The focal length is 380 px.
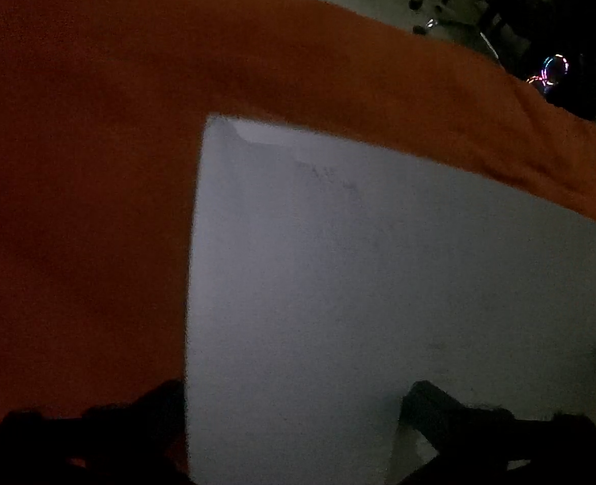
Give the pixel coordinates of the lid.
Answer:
[378, 275]

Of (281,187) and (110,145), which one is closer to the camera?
(281,187)

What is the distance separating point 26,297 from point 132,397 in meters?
0.072

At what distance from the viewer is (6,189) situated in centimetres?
16.8

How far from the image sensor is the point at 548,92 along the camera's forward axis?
3.199 feet

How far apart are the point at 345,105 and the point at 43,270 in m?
0.230

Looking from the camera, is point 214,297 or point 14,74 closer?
point 214,297

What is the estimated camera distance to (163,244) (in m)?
0.181

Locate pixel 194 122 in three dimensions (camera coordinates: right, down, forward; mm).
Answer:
(-64, -77, 226)

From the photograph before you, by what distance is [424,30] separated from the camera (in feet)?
4.574

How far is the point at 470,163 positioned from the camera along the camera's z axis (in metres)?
0.295

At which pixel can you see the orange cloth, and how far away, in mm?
(48, 224), 168 mm

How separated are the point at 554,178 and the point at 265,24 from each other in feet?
1.094

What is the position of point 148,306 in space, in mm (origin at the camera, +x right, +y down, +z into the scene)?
(-69, 28, 165)

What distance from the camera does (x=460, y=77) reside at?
0.370 m

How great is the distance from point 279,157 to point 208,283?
6.8 cm

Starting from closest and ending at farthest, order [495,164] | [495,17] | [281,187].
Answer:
[281,187] < [495,164] < [495,17]

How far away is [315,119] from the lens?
25.8 centimetres

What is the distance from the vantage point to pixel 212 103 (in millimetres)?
239
